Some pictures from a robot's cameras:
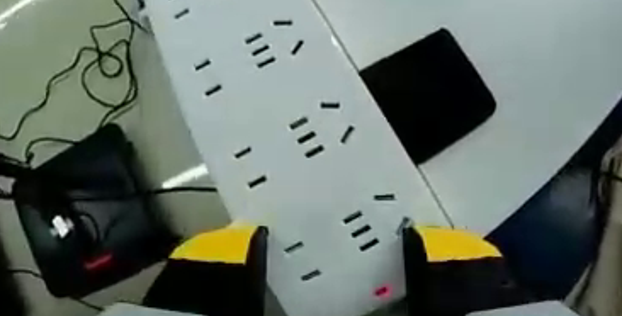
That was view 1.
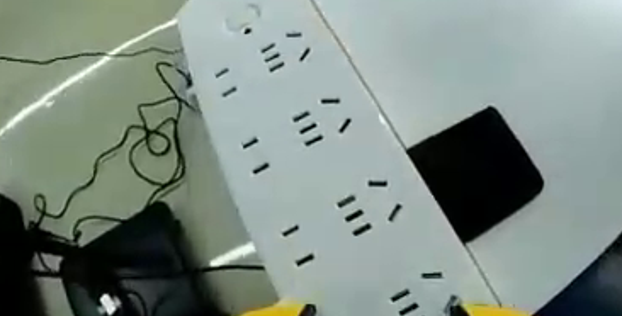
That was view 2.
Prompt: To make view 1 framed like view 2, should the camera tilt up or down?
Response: up

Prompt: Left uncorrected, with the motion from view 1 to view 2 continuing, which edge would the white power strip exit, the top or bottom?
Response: bottom

